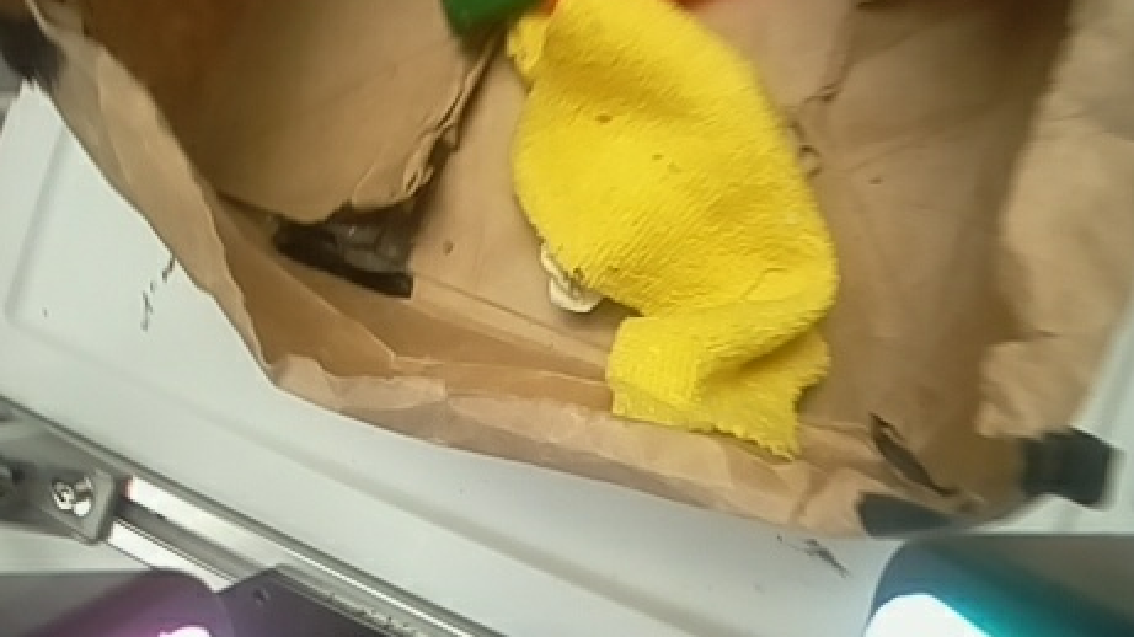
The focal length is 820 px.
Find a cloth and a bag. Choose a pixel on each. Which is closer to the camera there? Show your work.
Cloth: pixel (680, 197), depth ~ 21.6 cm
Bag: pixel (134, 129), depth ~ 14.6 cm
Depths: 14.6 < 21.6
Answer: bag
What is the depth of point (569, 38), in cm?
21.0
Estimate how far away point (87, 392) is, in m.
0.29
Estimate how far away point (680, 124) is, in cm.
21.1
